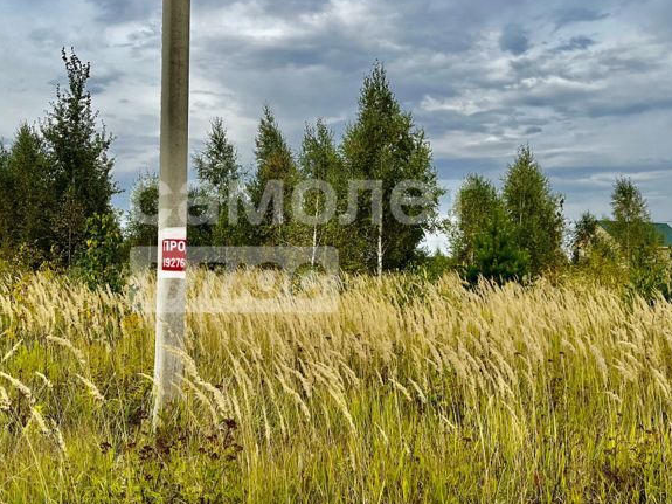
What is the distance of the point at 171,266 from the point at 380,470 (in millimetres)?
1980

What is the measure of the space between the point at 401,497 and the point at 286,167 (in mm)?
28198

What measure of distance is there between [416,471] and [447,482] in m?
0.16

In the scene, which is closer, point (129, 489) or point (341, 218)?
point (129, 489)

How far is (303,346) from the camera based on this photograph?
619 centimetres

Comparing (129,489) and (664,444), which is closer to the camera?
(129,489)

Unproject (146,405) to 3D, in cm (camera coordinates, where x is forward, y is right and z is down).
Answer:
(516, -155, 125)

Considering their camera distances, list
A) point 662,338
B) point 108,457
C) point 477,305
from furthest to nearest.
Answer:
point 477,305 > point 662,338 > point 108,457

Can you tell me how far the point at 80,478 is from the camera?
3.17 metres

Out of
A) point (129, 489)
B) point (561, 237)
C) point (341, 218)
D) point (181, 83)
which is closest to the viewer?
point (129, 489)

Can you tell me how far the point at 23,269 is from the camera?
11.5m

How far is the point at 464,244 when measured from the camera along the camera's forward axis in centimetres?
2855

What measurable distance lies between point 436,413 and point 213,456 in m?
2.44

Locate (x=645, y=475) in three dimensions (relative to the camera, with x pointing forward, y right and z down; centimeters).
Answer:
(376, 174, 126)

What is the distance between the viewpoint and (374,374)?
619 centimetres

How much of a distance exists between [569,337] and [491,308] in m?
1.17

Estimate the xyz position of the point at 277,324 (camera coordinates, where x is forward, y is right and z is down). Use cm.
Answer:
(744, -69, 84)

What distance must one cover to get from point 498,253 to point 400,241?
733 cm

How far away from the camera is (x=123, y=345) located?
6488mm

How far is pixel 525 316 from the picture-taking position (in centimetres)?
736

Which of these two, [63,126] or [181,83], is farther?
[63,126]

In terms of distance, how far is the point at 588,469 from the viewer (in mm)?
3739

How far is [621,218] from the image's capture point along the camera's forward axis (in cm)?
2970
